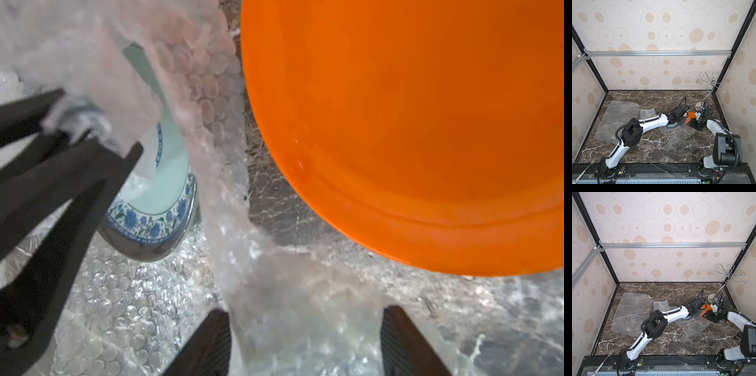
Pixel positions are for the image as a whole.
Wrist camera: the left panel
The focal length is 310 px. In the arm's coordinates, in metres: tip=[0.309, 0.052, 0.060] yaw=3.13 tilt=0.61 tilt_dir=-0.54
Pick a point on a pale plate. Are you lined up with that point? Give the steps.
Pale plate: pixel (168, 179)
Spot straight below the gripper: (367, 251)
Gap right in the picture ≈ -0.130 m
Gap up in the picture ≈ 0.012 m
Picture right, in the arm's axes = (cos(yaw), sin(yaw)) = (cos(3.13), sin(3.13)) = (-1.000, 0.012)
Picture up, in the arm's axes = (-sin(yaw), cos(yaw)) = (-0.012, -1.000)
Move = gap right * picture right + gap up * picture up = -0.130 * (-1.000, 0.012) + 0.012 * (-0.012, -1.000) = (0.130, -0.014) m
New position = tip + move = (0.309, 0.052) + (0.130, -0.014) = (0.439, 0.038) m
Distance to move = sqrt(0.130^2 + (-0.014)^2) = 0.131 m
Lined up (within 0.02 m)? 0.131 >= 0.02, so no
